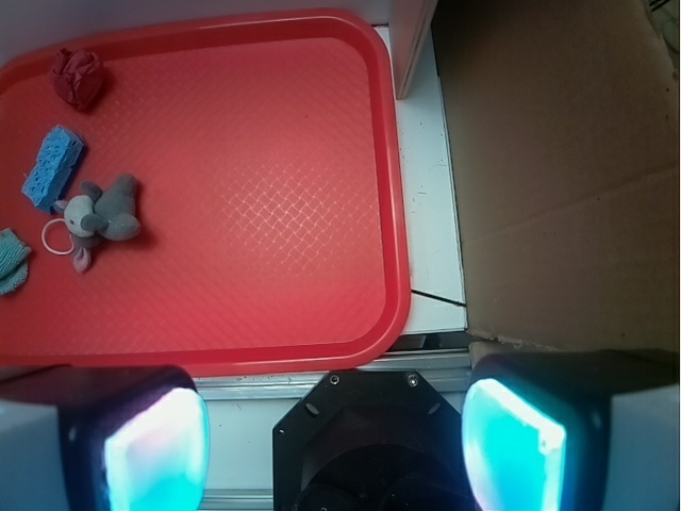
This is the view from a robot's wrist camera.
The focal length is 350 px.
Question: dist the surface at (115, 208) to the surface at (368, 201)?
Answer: about 20.3 centimetres

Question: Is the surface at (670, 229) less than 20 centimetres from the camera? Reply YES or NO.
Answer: YES

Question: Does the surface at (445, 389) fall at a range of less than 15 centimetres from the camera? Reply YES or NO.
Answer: NO

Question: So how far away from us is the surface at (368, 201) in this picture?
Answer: about 29.6 centimetres

